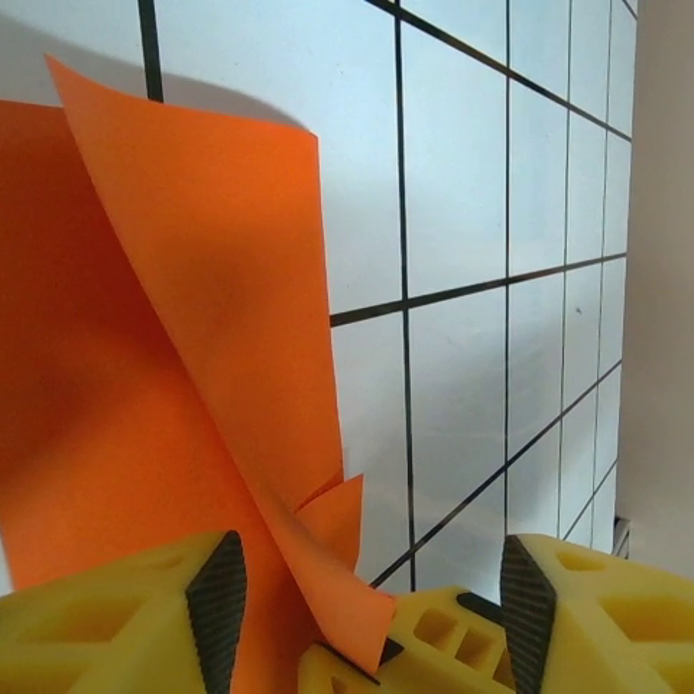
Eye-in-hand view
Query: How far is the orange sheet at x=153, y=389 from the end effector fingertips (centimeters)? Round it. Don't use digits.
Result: Six centimetres.
